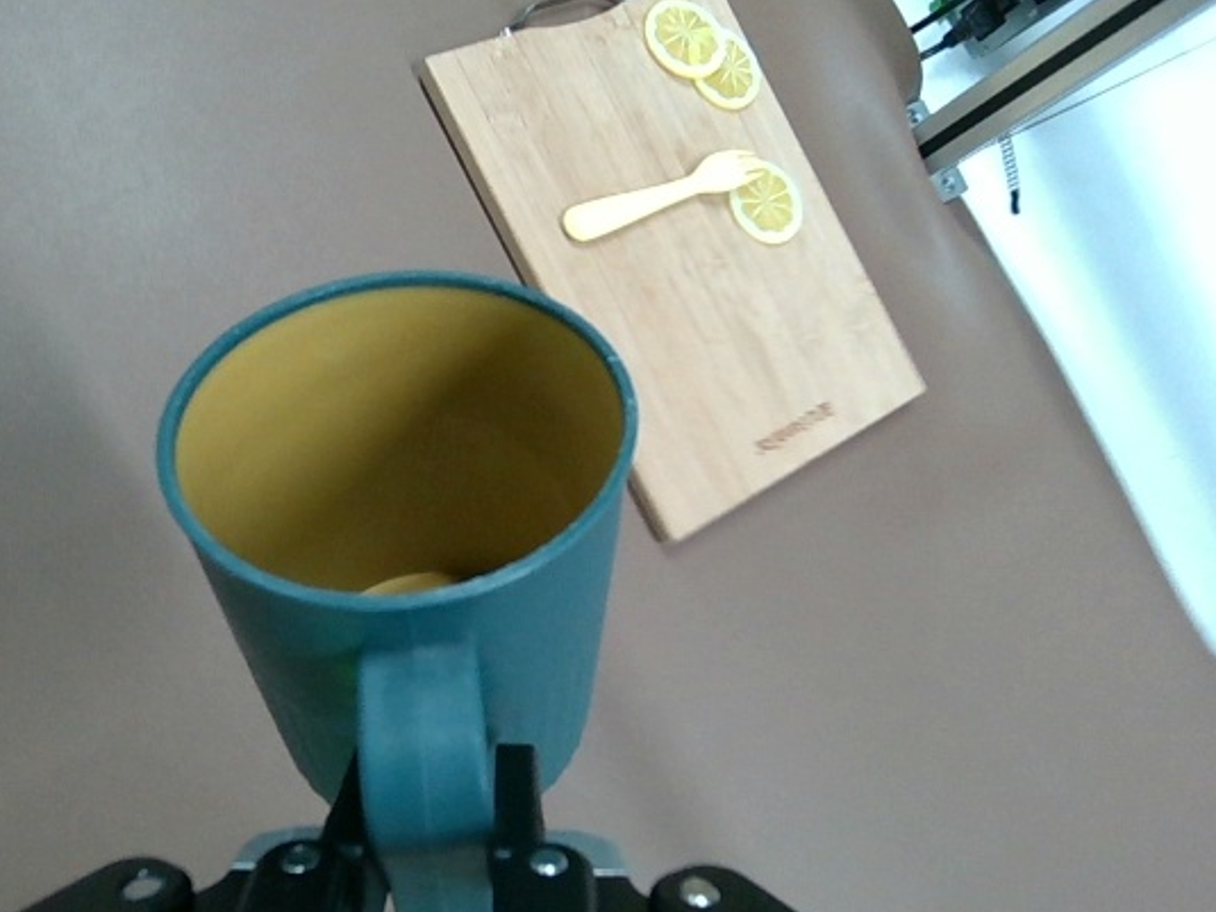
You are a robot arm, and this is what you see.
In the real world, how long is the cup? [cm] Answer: 10.9 cm.
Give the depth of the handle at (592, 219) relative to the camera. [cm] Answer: 54.1 cm.
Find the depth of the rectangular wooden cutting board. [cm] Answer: 57.6 cm.
